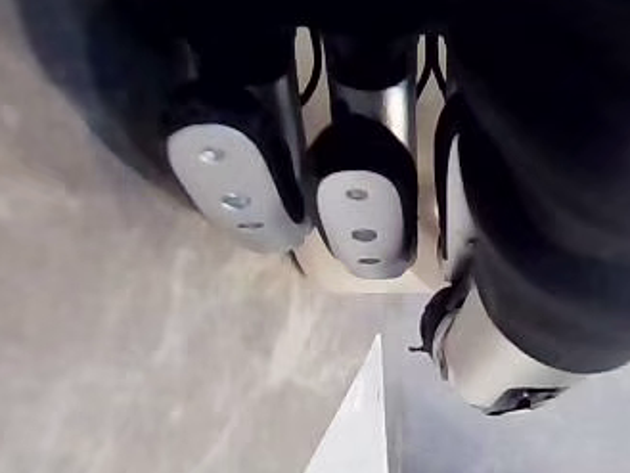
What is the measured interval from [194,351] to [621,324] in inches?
3.67

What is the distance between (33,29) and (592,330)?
0.08 metres

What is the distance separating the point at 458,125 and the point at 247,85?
3.7cm

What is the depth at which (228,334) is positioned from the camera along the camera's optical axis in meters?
0.14

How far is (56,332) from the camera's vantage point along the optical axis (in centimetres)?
9.7

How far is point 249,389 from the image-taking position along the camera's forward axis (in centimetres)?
16.2

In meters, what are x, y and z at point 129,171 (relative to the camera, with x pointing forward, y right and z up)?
(0.106, -0.029, 0.010)

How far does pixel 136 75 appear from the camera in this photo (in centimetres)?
10.4

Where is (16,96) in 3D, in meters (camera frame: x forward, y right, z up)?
(0.085, -0.036, 0.017)

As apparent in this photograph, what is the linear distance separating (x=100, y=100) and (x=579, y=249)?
7.4 centimetres

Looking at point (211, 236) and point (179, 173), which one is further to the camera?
point (211, 236)

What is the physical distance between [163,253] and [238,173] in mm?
26

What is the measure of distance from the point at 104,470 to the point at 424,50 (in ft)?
0.30

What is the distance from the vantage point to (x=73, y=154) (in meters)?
0.09

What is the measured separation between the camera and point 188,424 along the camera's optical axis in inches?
5.17

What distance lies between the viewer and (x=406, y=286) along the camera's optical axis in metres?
0.20

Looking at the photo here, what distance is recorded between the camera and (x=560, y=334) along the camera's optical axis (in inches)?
2.74

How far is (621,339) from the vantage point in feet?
0.21

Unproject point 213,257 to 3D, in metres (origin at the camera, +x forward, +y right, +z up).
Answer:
(0.135, -0.021, -0.005)

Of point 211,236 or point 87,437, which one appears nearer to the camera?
point 87,437
